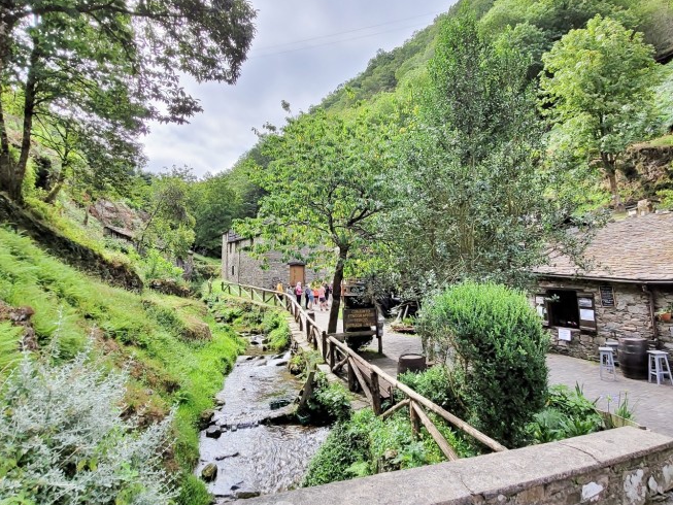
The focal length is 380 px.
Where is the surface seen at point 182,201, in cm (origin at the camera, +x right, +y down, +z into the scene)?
(-1093, -383, 2746)

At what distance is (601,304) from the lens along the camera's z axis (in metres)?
10.4

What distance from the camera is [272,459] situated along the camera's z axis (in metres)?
7.03

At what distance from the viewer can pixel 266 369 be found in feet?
40.8

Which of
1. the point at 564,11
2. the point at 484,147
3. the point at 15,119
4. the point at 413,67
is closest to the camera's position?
the point at 484,147

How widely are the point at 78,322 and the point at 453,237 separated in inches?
262

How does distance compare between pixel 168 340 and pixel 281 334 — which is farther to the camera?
pixel 281 334

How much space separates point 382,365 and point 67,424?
8116 millimetres

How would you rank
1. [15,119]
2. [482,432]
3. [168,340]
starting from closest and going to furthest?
1. [482,432]
2. [168,340]
3. [15,119]

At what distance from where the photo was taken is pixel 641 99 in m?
17.8

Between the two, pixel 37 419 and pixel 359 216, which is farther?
pixel 359 216

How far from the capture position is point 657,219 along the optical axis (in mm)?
11398

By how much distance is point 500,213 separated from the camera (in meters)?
6.66

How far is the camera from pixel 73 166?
1067 centimetres

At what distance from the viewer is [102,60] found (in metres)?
8.94

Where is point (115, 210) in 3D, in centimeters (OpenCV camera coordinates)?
(-1163, -235, 2043)

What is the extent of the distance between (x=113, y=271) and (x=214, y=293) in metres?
14.4

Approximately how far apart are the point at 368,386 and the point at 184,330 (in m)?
6.62

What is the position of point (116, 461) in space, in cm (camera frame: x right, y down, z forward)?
(-114, 107, 212)

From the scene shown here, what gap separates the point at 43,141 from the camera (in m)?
10.5

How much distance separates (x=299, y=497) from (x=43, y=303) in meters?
5.69

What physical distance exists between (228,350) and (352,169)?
7670mm

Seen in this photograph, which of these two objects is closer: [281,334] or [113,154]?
[113,154]
